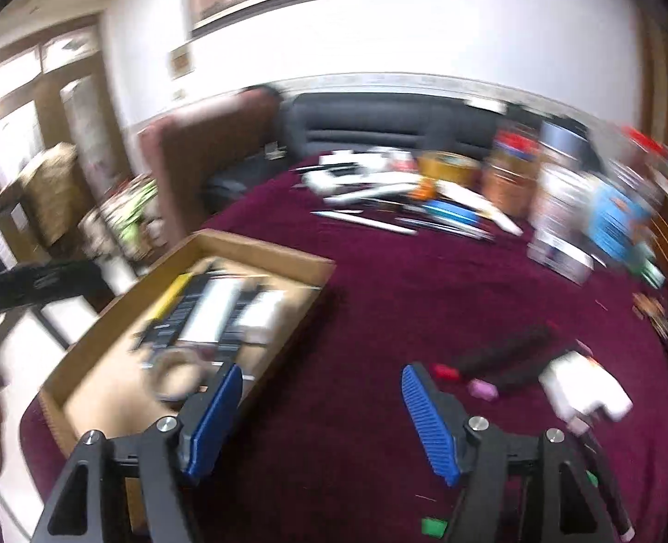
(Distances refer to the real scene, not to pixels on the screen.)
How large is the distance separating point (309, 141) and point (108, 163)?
241.4cm

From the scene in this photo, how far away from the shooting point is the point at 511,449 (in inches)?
2.37

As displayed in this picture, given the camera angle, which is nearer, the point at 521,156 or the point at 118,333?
the point at 118,333

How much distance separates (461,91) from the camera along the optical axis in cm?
123.0

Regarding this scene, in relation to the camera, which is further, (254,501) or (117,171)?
(117,171)

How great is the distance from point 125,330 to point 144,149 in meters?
1.158

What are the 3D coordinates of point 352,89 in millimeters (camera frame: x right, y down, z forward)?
(118, -1107, 1467)

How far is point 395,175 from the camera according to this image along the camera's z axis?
495 mm

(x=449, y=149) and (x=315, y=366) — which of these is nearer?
(x=315, y=366)

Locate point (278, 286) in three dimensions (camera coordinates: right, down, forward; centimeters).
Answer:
(-6.1, 1.7, 31.0)

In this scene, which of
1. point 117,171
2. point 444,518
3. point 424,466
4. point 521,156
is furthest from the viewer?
point 117,171

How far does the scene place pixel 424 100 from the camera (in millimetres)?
1223

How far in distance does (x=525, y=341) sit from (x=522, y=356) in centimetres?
1.5

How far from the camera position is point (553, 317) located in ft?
0.815

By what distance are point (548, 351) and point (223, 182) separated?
1.386 metres

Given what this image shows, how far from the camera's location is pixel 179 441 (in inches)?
2.49

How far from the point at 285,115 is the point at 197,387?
165.4 cm

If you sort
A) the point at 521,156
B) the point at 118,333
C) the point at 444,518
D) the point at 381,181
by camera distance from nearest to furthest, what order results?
the point at 444,518
the point at 118,333
the point at 521,156
the point at 381,181

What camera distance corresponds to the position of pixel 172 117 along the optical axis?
100.8 cm

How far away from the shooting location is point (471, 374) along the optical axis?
0.210 metres

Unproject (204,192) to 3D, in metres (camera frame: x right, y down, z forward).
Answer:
(-0.662, -0.417, 1.313)

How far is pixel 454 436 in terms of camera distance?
6.6 cm

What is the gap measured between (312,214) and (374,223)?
10.2cm
